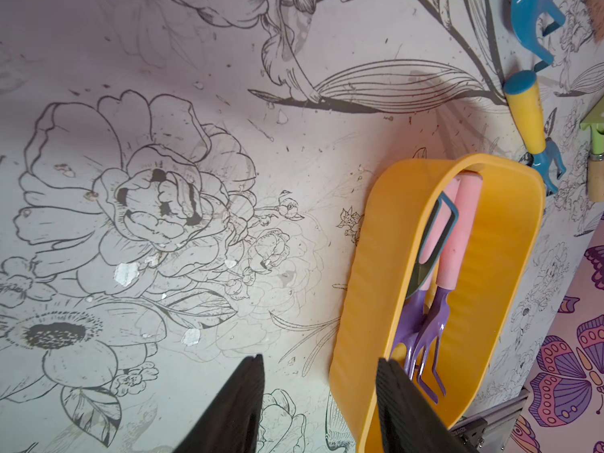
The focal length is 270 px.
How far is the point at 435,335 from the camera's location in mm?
262

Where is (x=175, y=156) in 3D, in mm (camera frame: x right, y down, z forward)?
(-66, -35, 149)

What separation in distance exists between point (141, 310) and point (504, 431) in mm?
766

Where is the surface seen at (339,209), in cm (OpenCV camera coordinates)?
(3.0, -1.2, 20.6)

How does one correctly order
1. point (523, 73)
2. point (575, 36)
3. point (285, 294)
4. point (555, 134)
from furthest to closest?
point (555, 134), point (575, 36), point (523, 73), point (285, 294)

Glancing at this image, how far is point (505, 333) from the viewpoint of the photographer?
1.391ft

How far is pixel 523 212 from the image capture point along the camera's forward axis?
0.734ft

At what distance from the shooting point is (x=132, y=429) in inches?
7.36

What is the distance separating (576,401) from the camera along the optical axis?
1.684 feet

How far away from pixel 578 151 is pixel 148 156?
525mm

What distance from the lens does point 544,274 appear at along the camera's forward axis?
43.1 centimetres

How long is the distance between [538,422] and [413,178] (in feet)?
2.42

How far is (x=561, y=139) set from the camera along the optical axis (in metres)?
0.33

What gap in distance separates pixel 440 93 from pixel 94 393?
309 millimetres

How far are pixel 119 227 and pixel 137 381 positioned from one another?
9.5 cm

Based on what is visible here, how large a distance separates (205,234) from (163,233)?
2.2cm

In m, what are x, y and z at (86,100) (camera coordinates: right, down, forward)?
(-0.096, -0.053, 0.128)

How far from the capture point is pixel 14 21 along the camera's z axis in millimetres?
112

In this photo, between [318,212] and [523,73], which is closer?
[318,212]

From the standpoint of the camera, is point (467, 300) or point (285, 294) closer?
point (285, 294)

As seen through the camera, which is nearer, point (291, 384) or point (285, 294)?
point (285, 294)

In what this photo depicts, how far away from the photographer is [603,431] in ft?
1.57

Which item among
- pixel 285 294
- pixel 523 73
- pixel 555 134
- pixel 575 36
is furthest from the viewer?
pixel 555 134
